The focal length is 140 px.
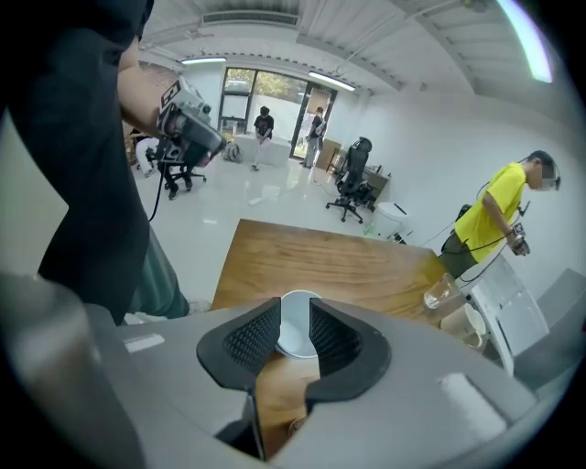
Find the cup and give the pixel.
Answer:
[296, 339]

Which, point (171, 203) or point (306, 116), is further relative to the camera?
point (306, 116)

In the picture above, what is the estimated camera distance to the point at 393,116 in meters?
2.11

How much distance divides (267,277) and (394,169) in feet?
10.00

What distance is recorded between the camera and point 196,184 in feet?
5.96

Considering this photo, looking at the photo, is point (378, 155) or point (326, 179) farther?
point (326, 179)

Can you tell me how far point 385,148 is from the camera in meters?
2.40

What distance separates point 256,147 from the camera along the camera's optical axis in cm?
289.8

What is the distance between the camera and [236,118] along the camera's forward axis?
3.44 metres

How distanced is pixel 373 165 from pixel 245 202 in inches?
114.27

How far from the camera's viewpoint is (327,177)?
12.141 ft

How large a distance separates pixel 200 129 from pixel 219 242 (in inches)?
47.03

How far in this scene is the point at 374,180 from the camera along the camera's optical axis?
241.6 centimetres

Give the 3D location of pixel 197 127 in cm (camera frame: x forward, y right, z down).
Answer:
(16.5, -15.8, -16.5)

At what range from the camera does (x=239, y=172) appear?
8.107ft

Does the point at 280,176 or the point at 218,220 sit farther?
the point at 280,176

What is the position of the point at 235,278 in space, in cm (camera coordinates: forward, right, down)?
(24.8, -11.5, 9.7)

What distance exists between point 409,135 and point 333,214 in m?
2.17
